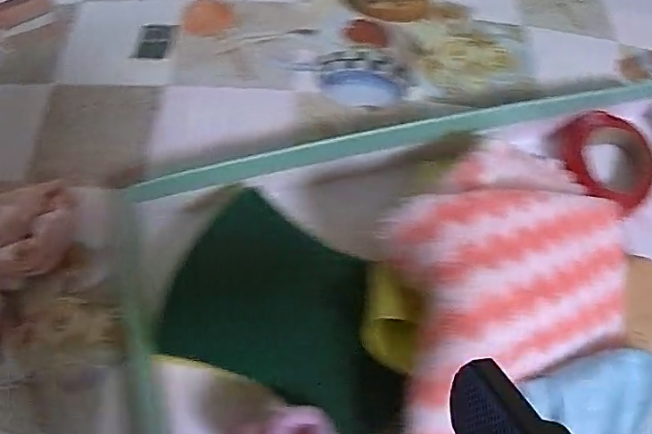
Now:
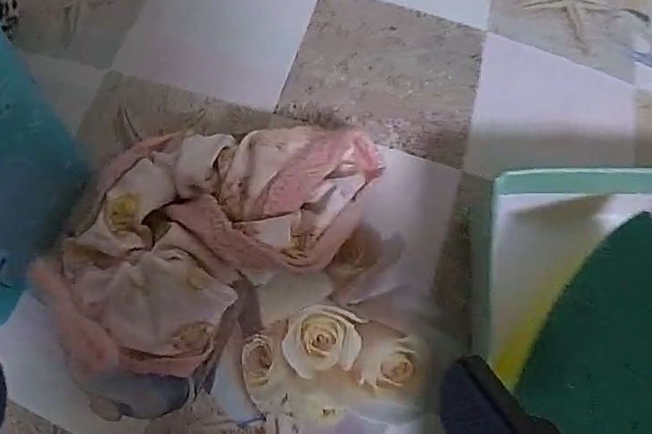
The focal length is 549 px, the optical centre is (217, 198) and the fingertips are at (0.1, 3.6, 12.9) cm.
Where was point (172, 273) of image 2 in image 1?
out of view
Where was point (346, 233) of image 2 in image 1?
[61, 247]
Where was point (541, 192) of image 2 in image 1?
[170, 194]
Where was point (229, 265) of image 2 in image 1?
out of view
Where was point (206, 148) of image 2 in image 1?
out of view
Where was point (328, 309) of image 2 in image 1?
[62, 299]
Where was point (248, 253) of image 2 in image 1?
out of view
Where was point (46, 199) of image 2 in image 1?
out of view
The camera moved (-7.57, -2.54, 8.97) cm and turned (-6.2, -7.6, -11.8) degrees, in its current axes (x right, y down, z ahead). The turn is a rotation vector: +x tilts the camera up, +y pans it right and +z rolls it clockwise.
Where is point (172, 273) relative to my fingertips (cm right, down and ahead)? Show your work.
Same point in image 1: out of view, so can't triangulate
Depth: about 14.6 cm
Right of the camera = (x - centre x) * depth / focal length = (172 - 217) * 14.6 / 549 = -1.2 cm
Down from the camera = (y - centre y) * depth / focal length = (273 - 198) * 14.6 / 549 = 2.0 cm
Offset = (right, down, depth) - fingertips = (-1.2, 2.0, 14.6) - (0.1, 3.6, 12.9) = (-1.3, -1.6, 1.7) cm
Between the fingers? no
